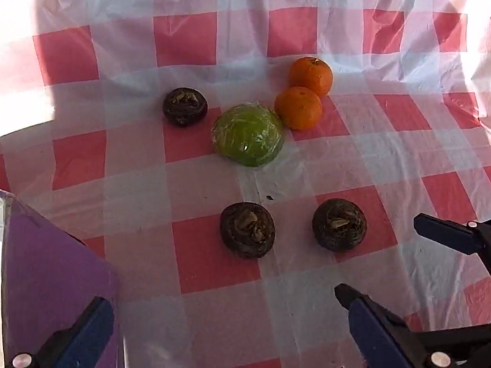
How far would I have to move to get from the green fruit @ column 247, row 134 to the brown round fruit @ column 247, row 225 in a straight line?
0.072 m.
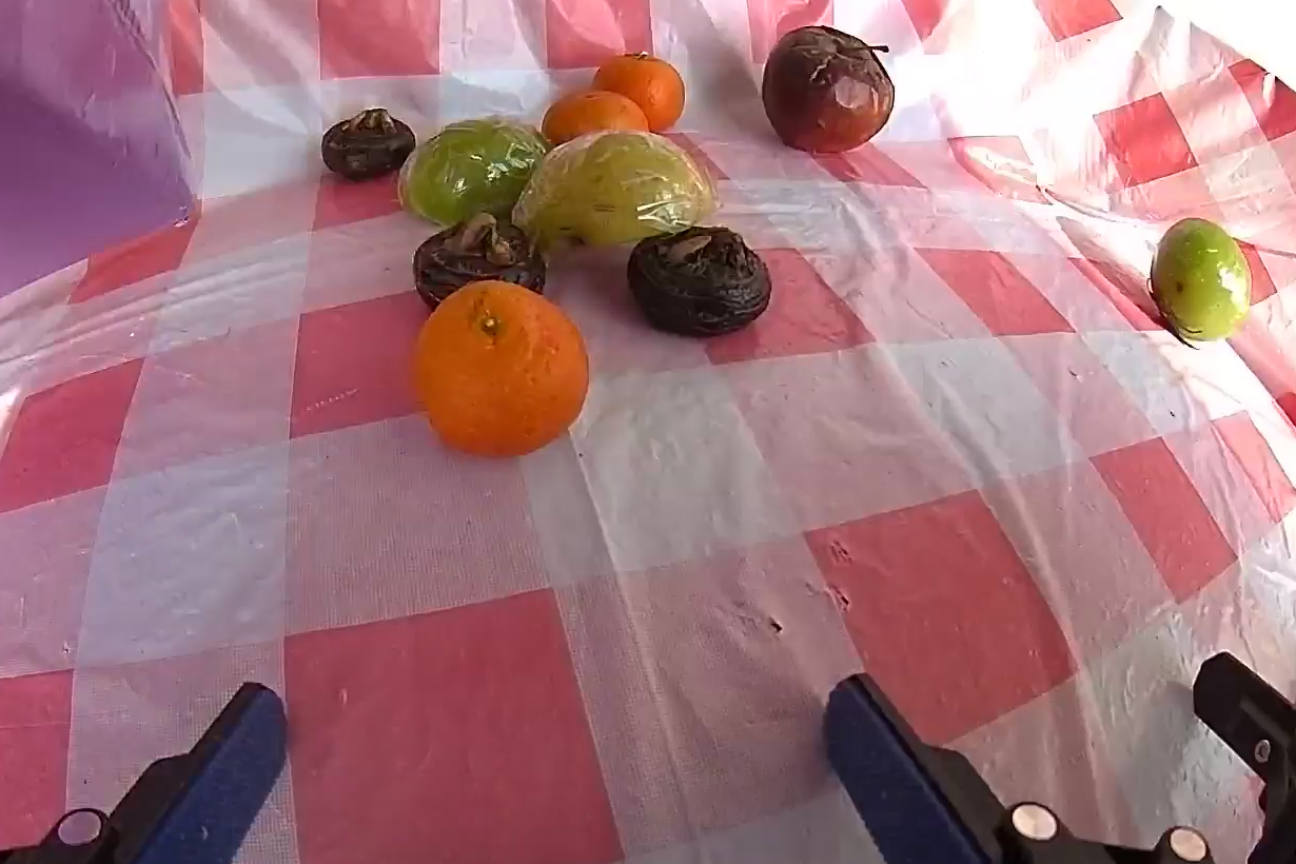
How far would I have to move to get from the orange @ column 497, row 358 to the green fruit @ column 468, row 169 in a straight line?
0.110 m.
